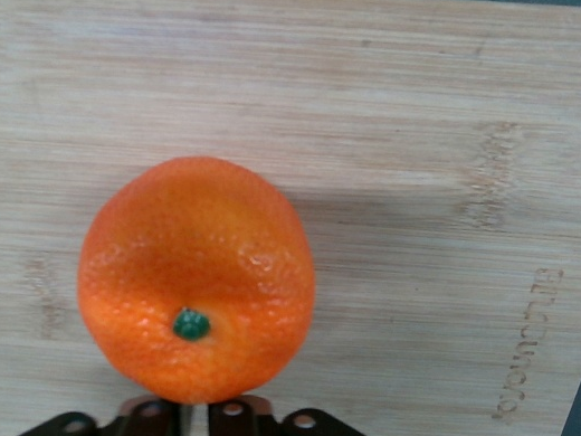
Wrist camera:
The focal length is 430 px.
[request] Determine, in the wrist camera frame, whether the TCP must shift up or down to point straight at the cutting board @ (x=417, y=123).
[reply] up
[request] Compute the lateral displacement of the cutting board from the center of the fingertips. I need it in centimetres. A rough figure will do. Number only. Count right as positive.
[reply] +7
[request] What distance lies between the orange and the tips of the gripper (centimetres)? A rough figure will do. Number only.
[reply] 8
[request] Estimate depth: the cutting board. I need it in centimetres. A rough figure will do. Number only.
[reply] 14
